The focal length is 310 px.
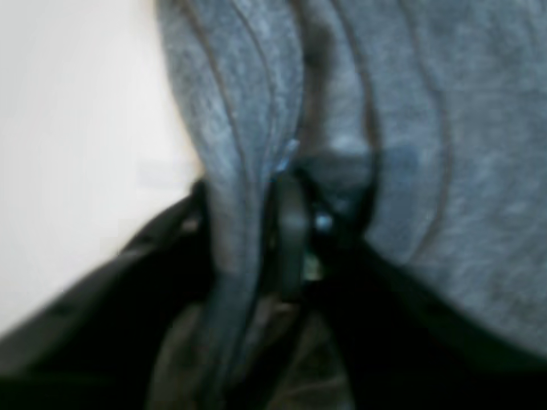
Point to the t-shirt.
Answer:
[450,142]

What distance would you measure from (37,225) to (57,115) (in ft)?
0.137

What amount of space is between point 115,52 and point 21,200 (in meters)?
0.064

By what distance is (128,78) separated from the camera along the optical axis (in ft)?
0.300

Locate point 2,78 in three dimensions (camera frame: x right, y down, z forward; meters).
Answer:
(-0.088, -0.041, 0.093)

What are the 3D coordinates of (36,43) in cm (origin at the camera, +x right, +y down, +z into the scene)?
(-7.2, -4.9, 8.9)

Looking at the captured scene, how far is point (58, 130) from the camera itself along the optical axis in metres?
0.098

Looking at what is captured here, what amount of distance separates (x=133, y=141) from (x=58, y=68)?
0.031 m

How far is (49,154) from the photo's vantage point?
100 mm

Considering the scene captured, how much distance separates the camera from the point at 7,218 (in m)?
0.107

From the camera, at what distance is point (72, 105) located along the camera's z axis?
95mm

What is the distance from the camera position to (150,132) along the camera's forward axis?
0.096m

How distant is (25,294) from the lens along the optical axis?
0.117 m

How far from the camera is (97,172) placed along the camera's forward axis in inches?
4.01
